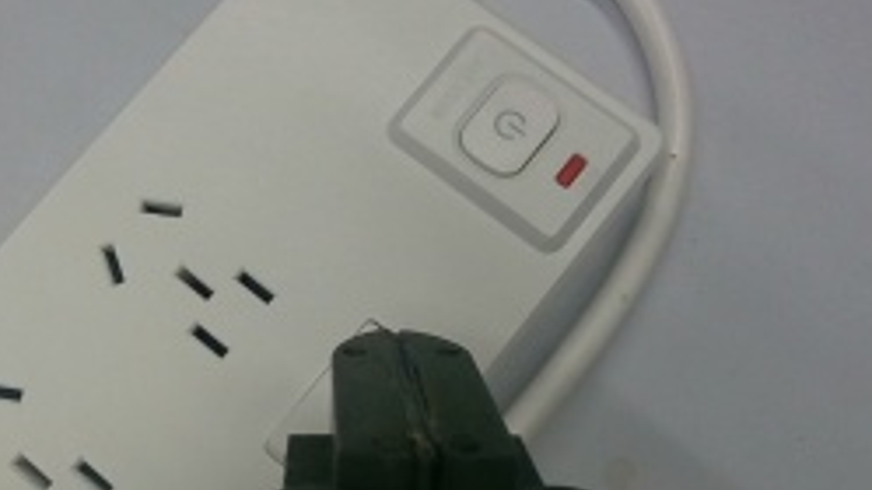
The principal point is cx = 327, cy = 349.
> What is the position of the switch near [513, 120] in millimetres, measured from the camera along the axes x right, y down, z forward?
(34, -41, 138)
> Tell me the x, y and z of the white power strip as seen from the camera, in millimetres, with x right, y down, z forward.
(6, -34, 141)
